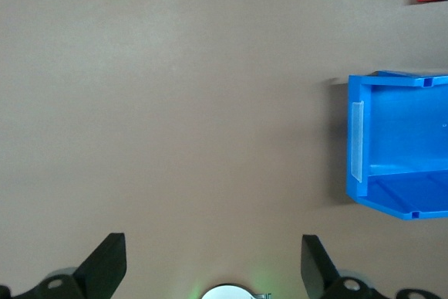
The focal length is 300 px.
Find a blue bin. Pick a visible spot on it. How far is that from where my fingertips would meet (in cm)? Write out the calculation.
Where the fingertips would meet: pixel (214, 254), depth ≈ 16.4 cm
Blue bin: pixel (355, 145), depth ≈ 55.1 cm
Ahead = object depth - fingertip depth = 55.1 - 16.4 = 38.7 cm
Right of the fingertips ≈ 23.7 cm
Down from the fingertips ≈ -5.3 cm
Straight-line distance = √(ahead² + right² + down²) = √(38.7² + 23.7² + (-5.3)²) = 45.7 cm
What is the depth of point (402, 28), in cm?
53.9
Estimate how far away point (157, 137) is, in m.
0.609
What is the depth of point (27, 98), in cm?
59.4
